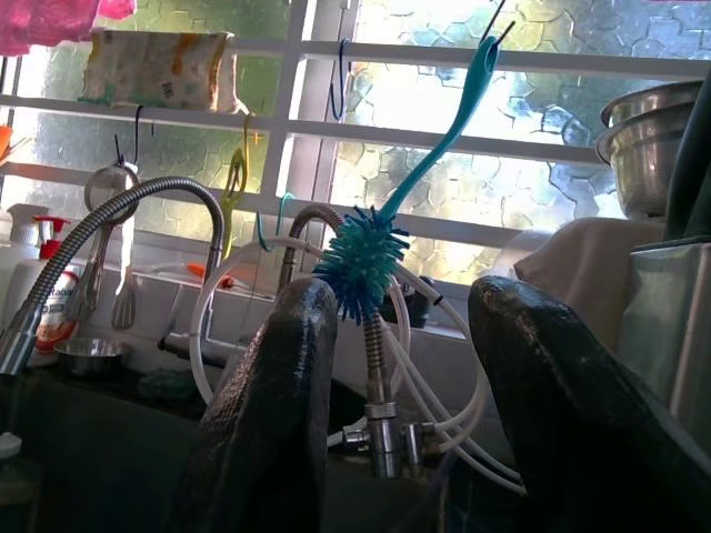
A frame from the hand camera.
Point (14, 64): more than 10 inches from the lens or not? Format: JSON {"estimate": true}
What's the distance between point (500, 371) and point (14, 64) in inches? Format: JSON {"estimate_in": 37}
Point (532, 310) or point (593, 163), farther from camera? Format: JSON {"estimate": "point (593, 163)"}
